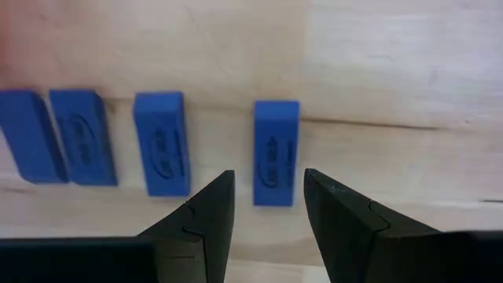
Operator: Is the closest approach of the TCP's axis to the small dark blue block near (77,103) within 42 mm? Write 1 for yes and 0 for no.
Robot: 0
Operator: How far forward until the jaws are level with the small dark blue block near (77,103)? I need it in millimetres.
Robot: 14 mm
